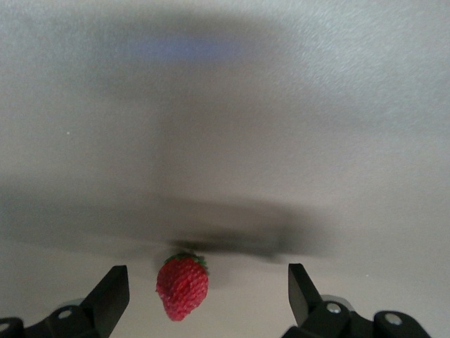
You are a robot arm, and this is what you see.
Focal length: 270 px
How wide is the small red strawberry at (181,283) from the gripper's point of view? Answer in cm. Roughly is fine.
3 centimeters.
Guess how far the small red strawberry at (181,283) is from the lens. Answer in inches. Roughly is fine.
6 inches.
